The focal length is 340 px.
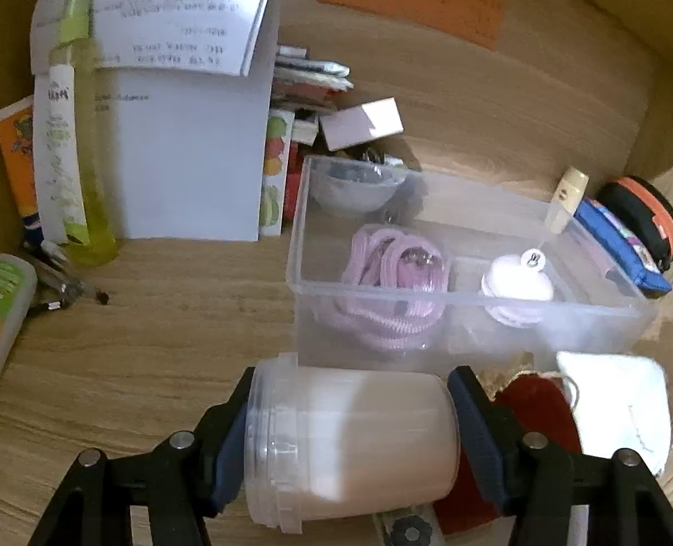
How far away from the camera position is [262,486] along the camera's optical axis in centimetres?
8.2

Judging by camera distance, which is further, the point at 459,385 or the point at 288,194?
the point at 288,194

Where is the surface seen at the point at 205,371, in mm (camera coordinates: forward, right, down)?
(181, -76, 56)

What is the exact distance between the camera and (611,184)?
38.5cm

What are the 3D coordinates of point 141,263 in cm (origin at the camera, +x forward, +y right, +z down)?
(24.2, -15.6, -0.8)

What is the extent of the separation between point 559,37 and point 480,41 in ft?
0.40

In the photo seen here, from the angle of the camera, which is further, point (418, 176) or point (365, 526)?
point (418, 176)

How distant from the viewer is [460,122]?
36.4cm

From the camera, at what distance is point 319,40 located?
0.963ft

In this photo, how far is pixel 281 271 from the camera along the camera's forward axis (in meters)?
0.26

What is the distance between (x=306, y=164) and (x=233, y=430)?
0.669ft

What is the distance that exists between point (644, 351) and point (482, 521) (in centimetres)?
30.8

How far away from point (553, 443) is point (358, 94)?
361 mm

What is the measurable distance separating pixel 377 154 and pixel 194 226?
0.590 feet

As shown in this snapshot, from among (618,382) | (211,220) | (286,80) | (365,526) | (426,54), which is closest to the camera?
(365,526)

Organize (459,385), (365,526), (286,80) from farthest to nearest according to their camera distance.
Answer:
(286,80), (365,526), (459,385)

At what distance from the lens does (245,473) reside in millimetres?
83

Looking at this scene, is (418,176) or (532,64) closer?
(418,176)

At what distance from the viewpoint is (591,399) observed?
157mm

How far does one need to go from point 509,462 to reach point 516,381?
98mm

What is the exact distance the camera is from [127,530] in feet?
0.18

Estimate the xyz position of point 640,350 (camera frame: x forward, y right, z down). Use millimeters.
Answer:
(251, 325, 81)

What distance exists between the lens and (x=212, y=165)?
0.24 metres
